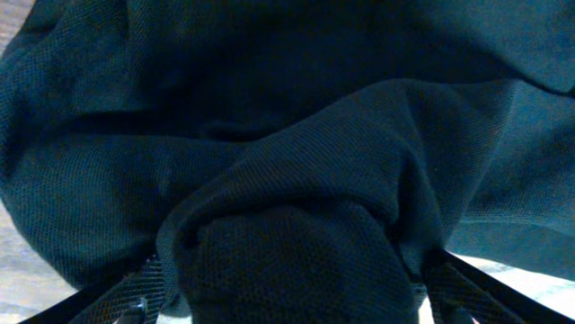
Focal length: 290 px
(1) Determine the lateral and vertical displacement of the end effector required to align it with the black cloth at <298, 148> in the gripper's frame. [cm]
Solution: 0.3 cm right, 3.9 cm up
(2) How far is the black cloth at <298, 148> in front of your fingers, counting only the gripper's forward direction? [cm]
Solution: 0.6 cm
